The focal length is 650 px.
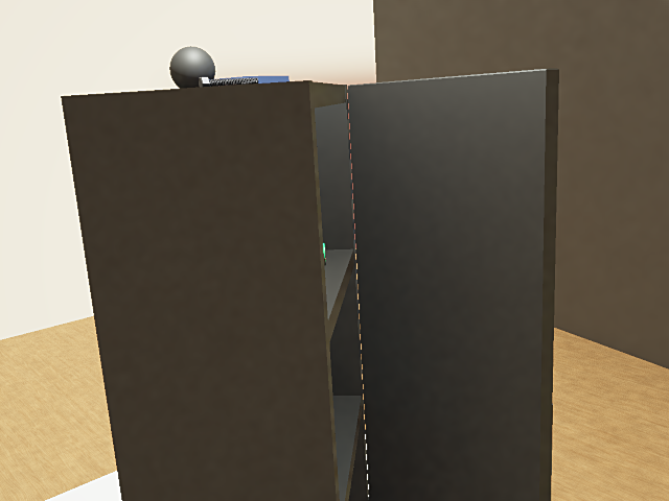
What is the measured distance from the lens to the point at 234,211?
0.42m

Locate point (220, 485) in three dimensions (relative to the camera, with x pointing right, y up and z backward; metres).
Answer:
(-0.083, -0.172, -0.475)

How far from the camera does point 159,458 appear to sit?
47.5 centimetres

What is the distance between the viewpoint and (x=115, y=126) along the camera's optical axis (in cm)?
42.0

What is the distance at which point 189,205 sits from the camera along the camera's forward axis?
1.402ft

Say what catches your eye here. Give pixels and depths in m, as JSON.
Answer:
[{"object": "ball", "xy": [191, 67], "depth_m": 0.557}, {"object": "bolt", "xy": [231, 81], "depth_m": 0.493}]

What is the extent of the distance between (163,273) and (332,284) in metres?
0.15

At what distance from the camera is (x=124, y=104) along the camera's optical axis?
41.6cm

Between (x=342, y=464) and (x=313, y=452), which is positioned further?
(x=342, y=464)

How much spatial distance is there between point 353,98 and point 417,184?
117mm

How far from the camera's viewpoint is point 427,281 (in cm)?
58.9

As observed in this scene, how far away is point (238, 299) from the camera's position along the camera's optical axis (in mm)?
439

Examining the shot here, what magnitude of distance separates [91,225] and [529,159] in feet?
1.01

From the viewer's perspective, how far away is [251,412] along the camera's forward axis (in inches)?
18.04

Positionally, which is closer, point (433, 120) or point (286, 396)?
point (286, 396)

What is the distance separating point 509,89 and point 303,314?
22.1 centimetres

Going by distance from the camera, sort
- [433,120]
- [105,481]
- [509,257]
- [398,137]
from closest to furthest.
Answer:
[509,257] → [433,120] → [398,137] → [105,481]

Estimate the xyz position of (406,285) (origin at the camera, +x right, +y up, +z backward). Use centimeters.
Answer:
(6.7, -3.3, -61.5)
